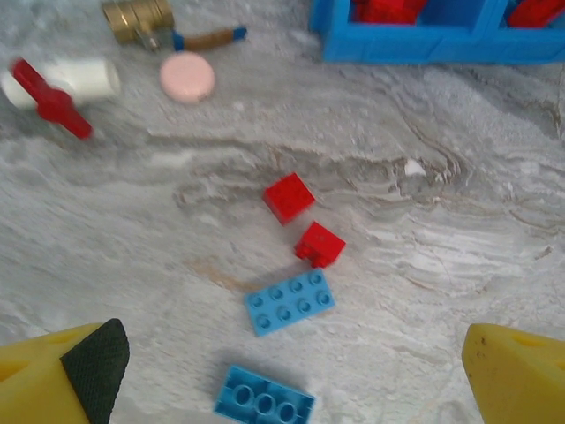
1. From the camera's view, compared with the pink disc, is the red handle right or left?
left
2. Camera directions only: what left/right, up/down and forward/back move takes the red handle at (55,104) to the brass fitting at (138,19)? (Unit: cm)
4cm right / 9cm up / 5cm forward
